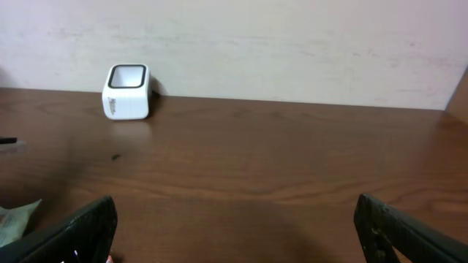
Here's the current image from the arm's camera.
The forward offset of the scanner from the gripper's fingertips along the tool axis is 375 mm.
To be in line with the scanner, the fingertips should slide 205 mm left.
